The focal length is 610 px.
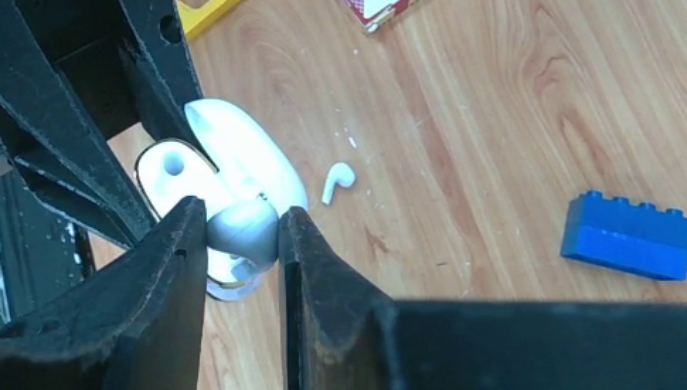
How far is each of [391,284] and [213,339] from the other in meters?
0.131

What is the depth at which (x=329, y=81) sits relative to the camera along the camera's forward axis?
0.456 m

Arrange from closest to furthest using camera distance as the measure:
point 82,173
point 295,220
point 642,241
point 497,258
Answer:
point 295,220, point 82,173, point 642,241, point 497,258

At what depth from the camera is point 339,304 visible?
0.281 feet

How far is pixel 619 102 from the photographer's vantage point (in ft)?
1.465

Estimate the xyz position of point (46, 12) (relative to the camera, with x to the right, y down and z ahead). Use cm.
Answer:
(-9.1, -5.6, 17.2)

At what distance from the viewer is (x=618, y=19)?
1.493 feet

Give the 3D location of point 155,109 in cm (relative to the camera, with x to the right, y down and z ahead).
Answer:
(-6.4, -2.9, 19.9)

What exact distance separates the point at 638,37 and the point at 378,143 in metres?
0.199

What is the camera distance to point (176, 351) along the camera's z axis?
0.359 feet

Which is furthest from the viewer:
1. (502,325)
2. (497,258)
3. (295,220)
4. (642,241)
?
(497,258)

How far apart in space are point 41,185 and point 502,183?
0.318m

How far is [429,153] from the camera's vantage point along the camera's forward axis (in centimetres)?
44.6

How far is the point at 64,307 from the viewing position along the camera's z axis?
82 millimetres

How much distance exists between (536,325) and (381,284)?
0.403 m

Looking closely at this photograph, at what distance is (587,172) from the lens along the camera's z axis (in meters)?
0.441

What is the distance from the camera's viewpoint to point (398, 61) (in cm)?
45.6

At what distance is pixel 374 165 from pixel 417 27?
0.110 metres

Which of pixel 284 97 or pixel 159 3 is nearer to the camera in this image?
pixel 159 3

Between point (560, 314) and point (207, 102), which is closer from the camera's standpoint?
point (560, 314)

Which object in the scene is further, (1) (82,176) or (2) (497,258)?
(2) (497,258)

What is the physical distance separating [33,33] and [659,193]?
40.7 centimetres

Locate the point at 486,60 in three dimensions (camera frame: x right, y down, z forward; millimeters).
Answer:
(104, -99, 454)
